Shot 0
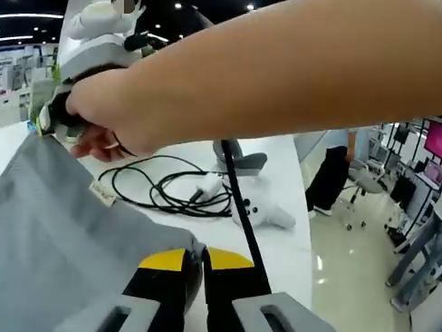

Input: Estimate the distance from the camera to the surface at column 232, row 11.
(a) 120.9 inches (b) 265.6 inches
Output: a
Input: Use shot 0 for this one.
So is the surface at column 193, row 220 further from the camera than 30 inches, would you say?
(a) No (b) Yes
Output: a
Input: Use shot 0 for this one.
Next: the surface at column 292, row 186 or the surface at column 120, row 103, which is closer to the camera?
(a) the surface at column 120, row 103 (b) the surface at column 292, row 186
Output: a
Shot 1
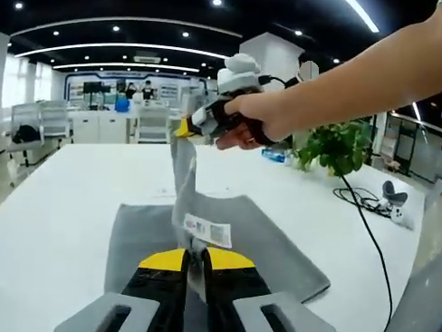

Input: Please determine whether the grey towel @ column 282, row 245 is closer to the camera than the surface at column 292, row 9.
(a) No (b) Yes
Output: b
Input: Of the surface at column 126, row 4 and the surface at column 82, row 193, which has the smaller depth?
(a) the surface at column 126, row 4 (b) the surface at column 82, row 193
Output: b
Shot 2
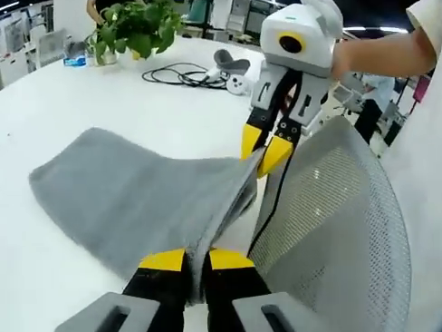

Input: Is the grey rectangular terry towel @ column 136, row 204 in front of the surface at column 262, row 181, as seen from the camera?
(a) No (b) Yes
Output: b
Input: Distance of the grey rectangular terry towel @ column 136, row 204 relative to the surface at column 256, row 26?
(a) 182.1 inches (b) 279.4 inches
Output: b
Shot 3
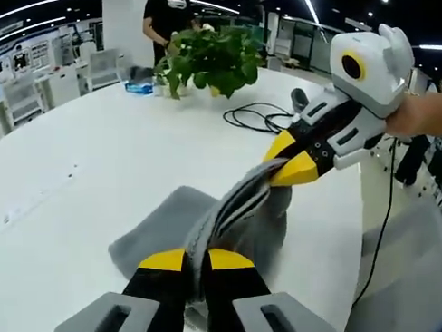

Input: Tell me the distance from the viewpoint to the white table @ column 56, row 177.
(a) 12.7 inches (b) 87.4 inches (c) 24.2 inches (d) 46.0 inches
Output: a
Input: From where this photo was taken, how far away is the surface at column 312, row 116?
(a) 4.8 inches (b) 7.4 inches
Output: b
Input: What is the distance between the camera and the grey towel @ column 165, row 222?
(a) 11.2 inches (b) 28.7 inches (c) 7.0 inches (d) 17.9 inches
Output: a
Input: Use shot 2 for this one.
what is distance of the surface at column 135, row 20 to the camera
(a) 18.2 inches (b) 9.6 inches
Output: a
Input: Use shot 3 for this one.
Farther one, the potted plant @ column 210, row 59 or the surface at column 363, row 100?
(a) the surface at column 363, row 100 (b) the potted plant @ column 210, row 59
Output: b
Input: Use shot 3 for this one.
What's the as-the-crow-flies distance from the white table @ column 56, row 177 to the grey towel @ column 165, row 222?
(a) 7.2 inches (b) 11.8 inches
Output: b
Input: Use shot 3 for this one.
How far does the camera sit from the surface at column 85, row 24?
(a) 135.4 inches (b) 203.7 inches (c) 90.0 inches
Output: a
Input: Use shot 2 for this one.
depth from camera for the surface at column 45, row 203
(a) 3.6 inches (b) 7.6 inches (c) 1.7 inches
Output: b
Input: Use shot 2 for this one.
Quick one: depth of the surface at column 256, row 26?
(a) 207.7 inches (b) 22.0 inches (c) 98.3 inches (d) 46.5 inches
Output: a
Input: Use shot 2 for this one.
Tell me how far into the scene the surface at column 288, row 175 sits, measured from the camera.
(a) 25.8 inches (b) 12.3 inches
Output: b
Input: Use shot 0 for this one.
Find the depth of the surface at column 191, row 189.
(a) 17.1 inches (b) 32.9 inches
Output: a
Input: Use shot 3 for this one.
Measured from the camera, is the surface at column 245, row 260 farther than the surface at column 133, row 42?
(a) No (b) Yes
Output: a
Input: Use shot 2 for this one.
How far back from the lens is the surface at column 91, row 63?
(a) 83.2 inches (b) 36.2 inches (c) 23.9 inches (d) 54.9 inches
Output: c
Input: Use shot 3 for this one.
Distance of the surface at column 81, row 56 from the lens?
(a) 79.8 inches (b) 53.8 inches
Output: a
